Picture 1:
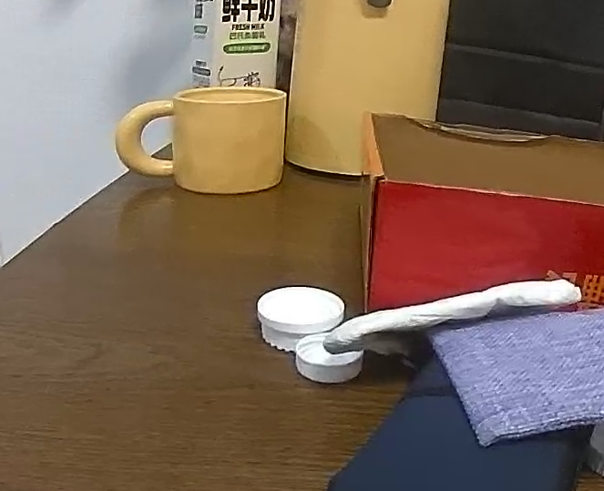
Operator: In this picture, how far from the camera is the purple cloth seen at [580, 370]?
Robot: About 218 mm
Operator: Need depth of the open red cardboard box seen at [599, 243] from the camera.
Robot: About 314 mm
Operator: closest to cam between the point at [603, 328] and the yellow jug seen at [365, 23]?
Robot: The point at [603, 328]
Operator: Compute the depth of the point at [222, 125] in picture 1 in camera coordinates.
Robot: About 537 mm
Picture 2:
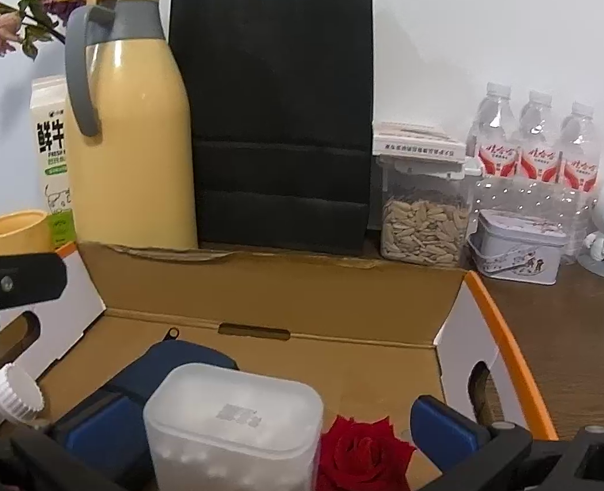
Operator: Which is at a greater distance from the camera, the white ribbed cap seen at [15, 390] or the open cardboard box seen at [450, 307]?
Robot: The open cardboard box
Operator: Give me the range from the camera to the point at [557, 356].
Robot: About 321 mm
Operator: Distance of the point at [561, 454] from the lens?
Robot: About 73 mm
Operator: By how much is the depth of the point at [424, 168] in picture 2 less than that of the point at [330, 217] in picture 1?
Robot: 73 mm
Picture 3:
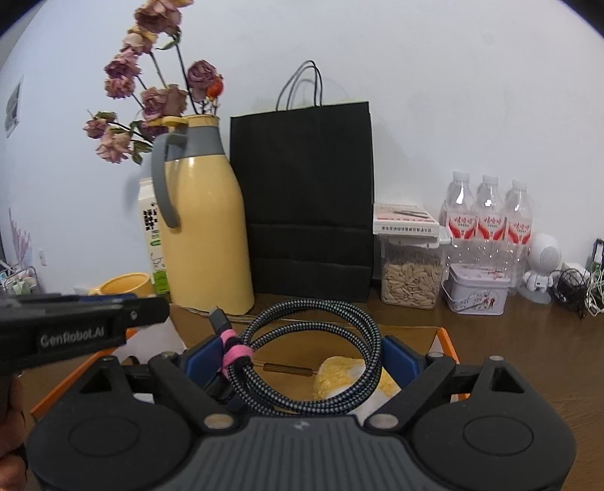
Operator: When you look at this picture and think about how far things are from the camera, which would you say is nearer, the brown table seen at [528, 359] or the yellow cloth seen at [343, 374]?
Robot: The yellow cloth
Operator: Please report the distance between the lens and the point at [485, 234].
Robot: About 431 mm
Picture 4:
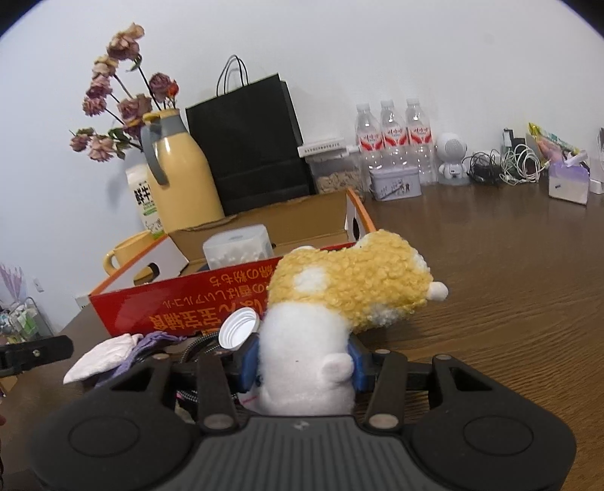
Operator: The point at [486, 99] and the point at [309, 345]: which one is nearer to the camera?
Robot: The point at [309, 345]
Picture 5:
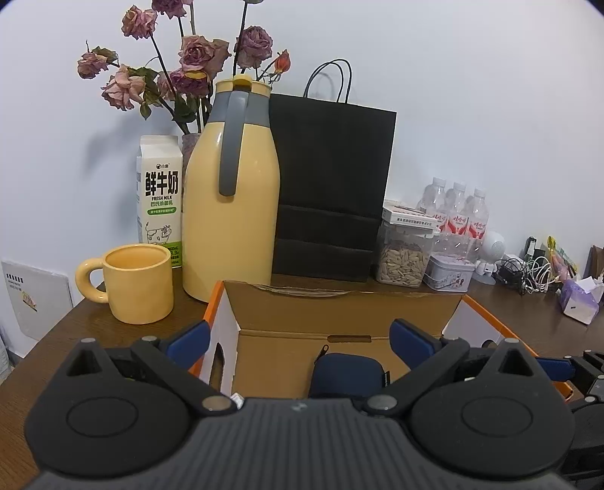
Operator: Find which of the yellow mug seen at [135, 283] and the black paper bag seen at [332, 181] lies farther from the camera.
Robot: The black paper bag
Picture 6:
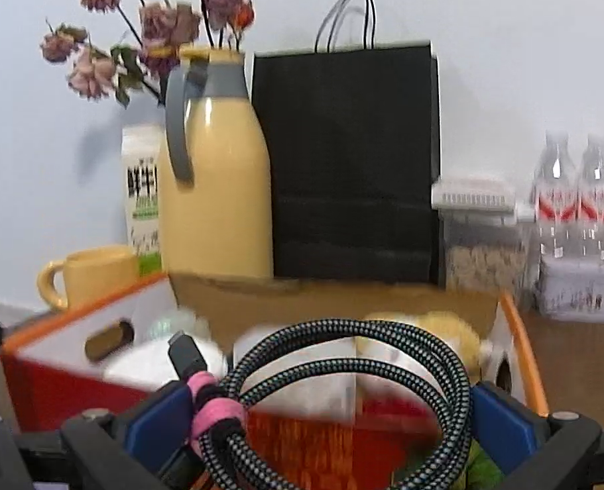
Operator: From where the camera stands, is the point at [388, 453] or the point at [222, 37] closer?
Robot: The point at [388, 453]
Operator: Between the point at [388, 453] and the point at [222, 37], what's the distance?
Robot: About 571 mm
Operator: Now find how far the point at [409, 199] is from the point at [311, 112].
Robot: About 176 mm
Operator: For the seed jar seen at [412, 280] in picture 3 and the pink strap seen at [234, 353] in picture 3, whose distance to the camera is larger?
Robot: The seed jar
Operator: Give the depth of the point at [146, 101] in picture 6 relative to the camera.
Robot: About 850 mm
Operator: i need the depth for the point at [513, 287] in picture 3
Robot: About 440 mm
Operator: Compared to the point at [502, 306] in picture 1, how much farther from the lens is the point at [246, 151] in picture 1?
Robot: About 280 mm
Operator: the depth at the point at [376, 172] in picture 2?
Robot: About 508 mm
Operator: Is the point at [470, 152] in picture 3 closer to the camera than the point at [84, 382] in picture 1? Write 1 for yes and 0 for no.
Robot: 0
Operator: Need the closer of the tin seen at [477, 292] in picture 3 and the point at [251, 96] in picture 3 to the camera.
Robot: The tin seen at [477, 292] in picture 3
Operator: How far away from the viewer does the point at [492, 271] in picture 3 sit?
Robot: About 405 mm
